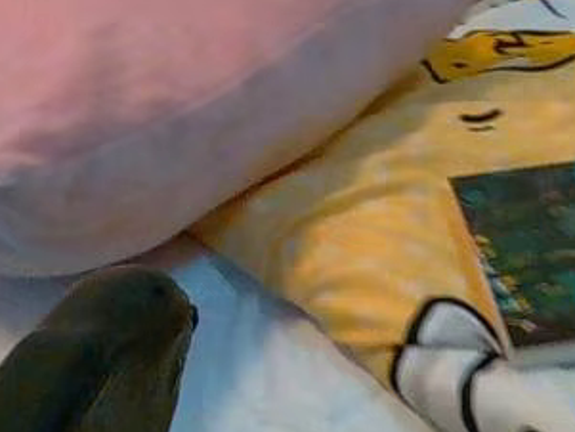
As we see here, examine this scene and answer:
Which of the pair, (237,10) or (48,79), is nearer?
(48,79)

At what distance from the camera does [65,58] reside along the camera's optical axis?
322 mm

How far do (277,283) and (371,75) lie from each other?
13.4 centimetres

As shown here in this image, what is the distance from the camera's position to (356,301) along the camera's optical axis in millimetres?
348

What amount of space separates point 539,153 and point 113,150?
0.772ft

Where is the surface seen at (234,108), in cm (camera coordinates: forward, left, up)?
(35.4, 2.3, 4.8)

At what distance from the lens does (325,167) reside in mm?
434

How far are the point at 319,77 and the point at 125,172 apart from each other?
127mm

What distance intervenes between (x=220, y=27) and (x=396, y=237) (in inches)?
5.04

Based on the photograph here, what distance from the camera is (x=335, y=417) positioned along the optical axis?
1.075ft

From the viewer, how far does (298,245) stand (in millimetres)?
390

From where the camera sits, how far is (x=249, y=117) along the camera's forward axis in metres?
0.36

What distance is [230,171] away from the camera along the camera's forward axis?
369 mm

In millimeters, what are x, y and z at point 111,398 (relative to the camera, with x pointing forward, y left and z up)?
(78, 17, -18)

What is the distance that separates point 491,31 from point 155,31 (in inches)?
14.83

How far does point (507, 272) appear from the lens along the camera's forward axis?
33.6 centimetres

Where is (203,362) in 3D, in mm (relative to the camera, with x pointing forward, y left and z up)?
(374, 39, -69)

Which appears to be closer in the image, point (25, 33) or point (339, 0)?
point (25, 33)

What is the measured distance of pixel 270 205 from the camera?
415 millimetres

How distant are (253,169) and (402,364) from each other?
4.95 inches
